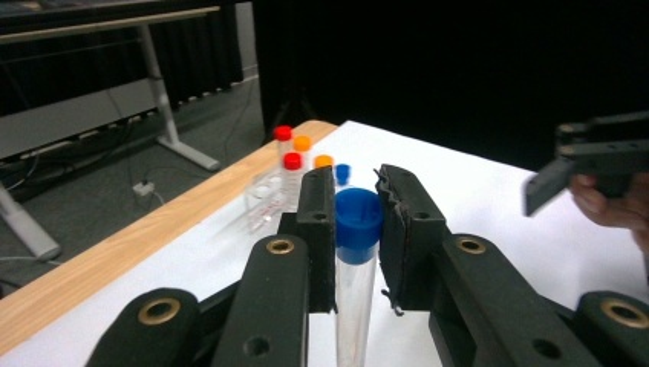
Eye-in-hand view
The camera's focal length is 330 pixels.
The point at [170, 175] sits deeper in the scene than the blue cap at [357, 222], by 1.567 m.
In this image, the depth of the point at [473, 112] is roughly 0.945 m.
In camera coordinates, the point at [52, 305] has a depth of 0.364 m.
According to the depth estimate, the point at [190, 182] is 1.614 m from the camera.
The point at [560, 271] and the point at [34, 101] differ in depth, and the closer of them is the point at [560, 271].
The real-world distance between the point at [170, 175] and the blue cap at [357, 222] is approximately 1.751 m.
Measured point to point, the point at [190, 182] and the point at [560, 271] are 1.543 m apart.
